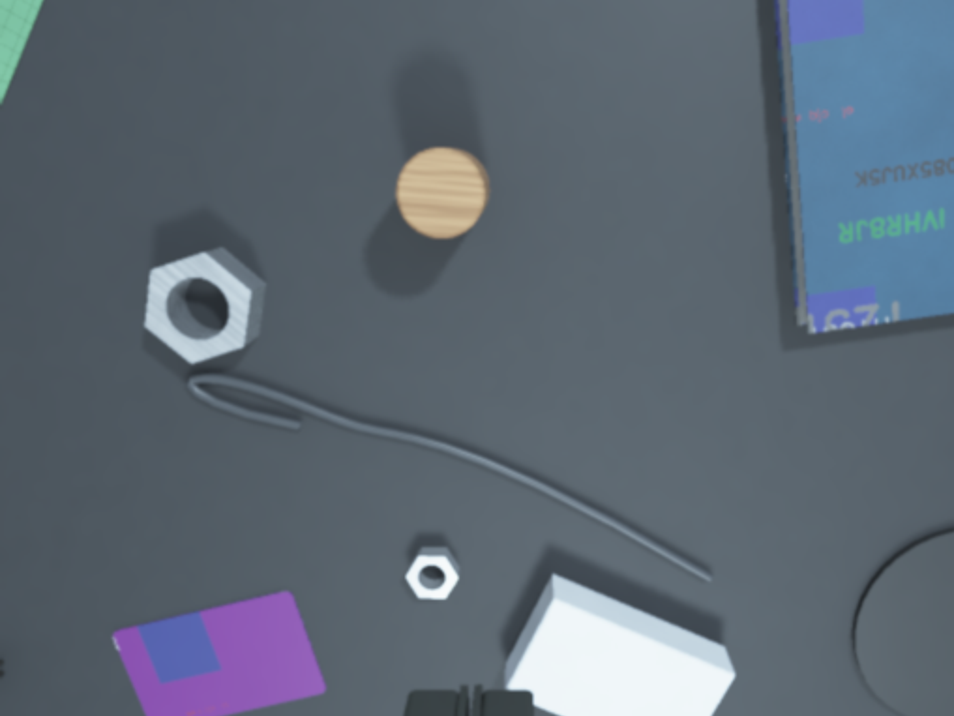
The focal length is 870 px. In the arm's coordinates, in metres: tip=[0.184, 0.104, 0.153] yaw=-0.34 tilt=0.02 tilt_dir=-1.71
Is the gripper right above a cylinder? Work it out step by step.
Cylinder: pixel (443, 192)
Spot straight below the gripper: (506, 357)
Gap right in the picture ≈ -0.019 m
Gap up in the picture ≈ 0.070 m
Picture right, in the arm's axes = (cos(yaw), sin(yaw)) = (cos(-0.34), sin(-0.34)) = (0.943, -0.333)
Picture up, in the arm's axes = (-sin(yaw), cos(yaw)) = (0.333, 0.943)
Move = gap right × picture right + gap up × picture up = -0.019 × (0.943, -0.333) + 0.070 × (0.333, 0.943) = (0.005, 0.072) m
Target = tip + move = (0.184, 0.104) + (0.005, 0.072) = (0.189, 0.176) m
Distance to move = √(0.005² + 0.072²) = 0.072 m
Lined up (within 0.02 m)? 0.072 ≥ 0.02, so no
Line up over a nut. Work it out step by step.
Nut: pixel (433, 585)
Spot straight below the gripper: (506, 357)
Gap right in the picture ≈ -0.034 m
Gap up in the picture ≈ -0.102 m
Picture right, in the arm's axes = (cos(yaw), sin(yaw)) = (cos(-0.34), sin(-0.34)) = (0.943, -0.333)
Picture up, in the arm's axes = (-sin(yaw), cos(yaw)) = (0.333, 0.943)
Move = gap right × picture right + gap up × picture up = -0.034 × (0.943, -0.333) + (-0.102) × (0.333, 0.943) = (-0.066, -0.085) m
Target = tip + move = (0.184, 0.104) + (-0.066, -0.085) = (0.118, 0.019) m
Distance to move = √((-0.066)² + (-0.085)²) = 0.108 m
Lined up before moving (within 0.02 m)? 0.108 ≥ 0.02, so no
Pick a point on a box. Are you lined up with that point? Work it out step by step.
Box: pixel (619, 670)
Spot straight below the gripper: (506, 357)
Gap right in the picture ≈ 0.047 m
Gap up in the picture ≈ -0.133 m
Picture right, in the arm's axes = (cos(yaw), sin(yaw)) = (cos(-0.34), sin(-0.34)) = (0.943, -0.333)
Picture up, in the arm's axes = (-sin(yaw), cos(yaw)) = (0.333, 0.943)
Move = gap right × picture right + gap up × picture up = 0.047 × (0.943, -0.333) + (-0.133) × (0.333, 0.943) = (0.000, -0.141) m
Target = tip + move = (0.184, 0.104) + (0.000, -0.141) = (0.184, -0.037) m
Distance to move = √(0.000² + (-0.141)²) = 0.141 m
Lined up (within 0.02 m)? 0.141 ≥ 0.02, so no
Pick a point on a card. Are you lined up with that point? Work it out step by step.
Card: pixel (220, 660)
Spot straight below the gripper: (506, 357)
Gap right in the picture ≈ -0.133 m
Gap up in the picture ≈ -0.142 m
Picture right, in the arm's axes = (cos(yaw), sin(yaw)) = (cos(-0.34), sin(-0.34)) = (0.943, -0.333)
Picture up, in the arm's axes = (-sin(yaw), cos(yaw)) = (0.333, 0.943)
Move = gap right × picture right + gap up × picture up = -0.133 × (0.943, -0.333) + (-0.142) × (0.333, 0.943) = (-0.173, -0.090) m
Target = tip + move = (0.184, 0.104) + (-0.173, -0.090) = (0.011, 0.014) m
Distance to move = √((-0.173)² + (-0.090)²) = 0.195 m
Lined up (within 0.02 m)? 0.195 ≥ 0.02, so no
